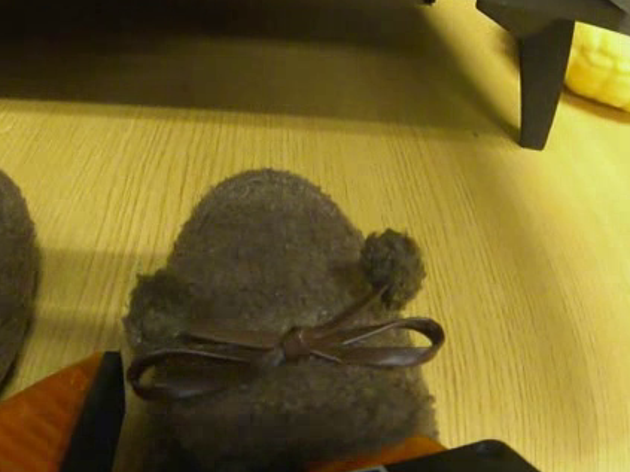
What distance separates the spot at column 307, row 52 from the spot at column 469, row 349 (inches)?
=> Just about 10.6 in.
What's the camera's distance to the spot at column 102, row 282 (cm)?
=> It's 19.4 cm away.
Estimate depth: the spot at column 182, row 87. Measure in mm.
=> About 296 mm.
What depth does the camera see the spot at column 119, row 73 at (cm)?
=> I'd say 29.6 cm.
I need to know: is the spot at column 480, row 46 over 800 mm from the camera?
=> no
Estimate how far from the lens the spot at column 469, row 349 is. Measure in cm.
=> The depth is 20.3 cm.
